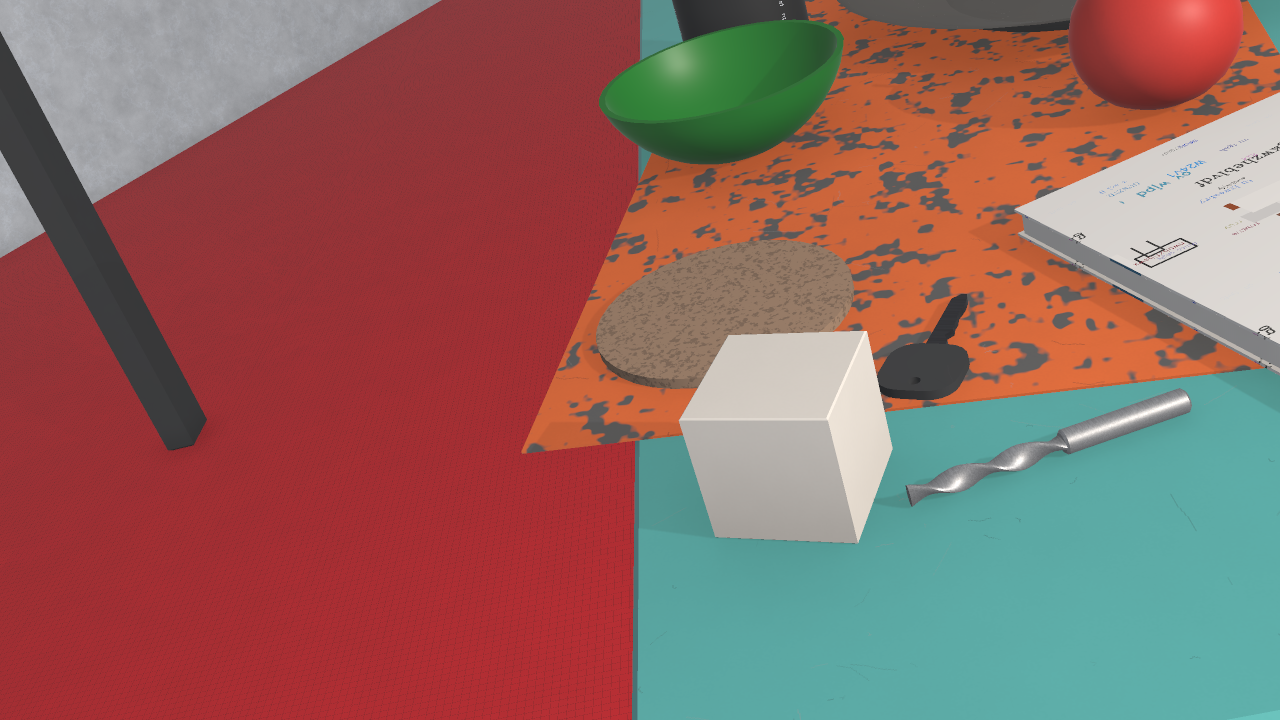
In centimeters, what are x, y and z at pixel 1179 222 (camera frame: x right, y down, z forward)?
(17.6, -4.5, 42.7)

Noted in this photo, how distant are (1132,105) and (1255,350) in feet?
0.57

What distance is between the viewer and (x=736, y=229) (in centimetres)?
53.8

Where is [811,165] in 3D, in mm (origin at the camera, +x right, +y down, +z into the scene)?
(75, -85, 572)

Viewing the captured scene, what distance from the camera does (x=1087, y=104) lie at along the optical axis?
1.796 feet

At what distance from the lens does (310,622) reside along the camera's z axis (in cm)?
151.4

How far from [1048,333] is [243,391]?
183.2 centimetres

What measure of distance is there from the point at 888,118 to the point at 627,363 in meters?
0.21

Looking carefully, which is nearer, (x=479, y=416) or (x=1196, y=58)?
(x=1196, y=58)

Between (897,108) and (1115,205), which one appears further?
(897,108)

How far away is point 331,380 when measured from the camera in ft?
6.65

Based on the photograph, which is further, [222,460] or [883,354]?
[222,460]

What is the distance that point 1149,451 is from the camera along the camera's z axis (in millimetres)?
354

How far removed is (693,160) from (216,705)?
108.1 centimetres

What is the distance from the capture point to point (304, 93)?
11.590 feet

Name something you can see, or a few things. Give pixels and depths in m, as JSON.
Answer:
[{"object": "block", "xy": [789, 436], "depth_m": 0.341}]

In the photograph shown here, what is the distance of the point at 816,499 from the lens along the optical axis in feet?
1.15

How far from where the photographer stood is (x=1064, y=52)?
0.60 meters
